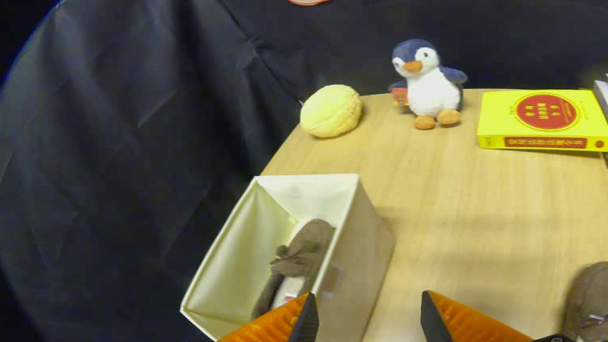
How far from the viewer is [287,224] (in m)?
0.478

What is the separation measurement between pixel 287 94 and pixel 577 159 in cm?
111.1

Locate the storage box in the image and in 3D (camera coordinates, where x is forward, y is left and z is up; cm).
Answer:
(358, 282), at (28.1, -6.0, -15.1)

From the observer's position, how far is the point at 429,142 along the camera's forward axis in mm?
512

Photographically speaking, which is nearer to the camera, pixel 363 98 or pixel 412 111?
pixel 412 111

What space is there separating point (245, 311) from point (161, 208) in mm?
687

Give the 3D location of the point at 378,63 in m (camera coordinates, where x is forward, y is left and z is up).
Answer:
(0.813, -0.235, 0.433)

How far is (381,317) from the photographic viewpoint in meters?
0.307

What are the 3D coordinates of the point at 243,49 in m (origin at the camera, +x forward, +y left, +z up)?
(0.992, 0.282, 0.585)

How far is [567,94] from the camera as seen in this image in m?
0.317

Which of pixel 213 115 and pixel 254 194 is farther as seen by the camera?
pixel 213 115

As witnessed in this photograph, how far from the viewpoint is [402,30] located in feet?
2.151

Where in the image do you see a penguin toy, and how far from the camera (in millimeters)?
(426, 83), 498 millimeters

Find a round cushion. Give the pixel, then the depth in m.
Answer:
(331, 110), 0.634 m

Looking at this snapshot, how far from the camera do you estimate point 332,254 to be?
0.237 metres

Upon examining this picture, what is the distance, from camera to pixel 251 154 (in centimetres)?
115.2

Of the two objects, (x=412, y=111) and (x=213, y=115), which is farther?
(x=213, y=115)

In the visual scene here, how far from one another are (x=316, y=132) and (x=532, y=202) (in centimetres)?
52.4

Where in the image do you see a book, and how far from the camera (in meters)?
(542, 120), 0.329 meters

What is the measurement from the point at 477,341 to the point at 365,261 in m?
0.234

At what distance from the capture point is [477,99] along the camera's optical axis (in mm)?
527

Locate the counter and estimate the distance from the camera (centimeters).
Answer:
(484, 228), 32.0 centimeters
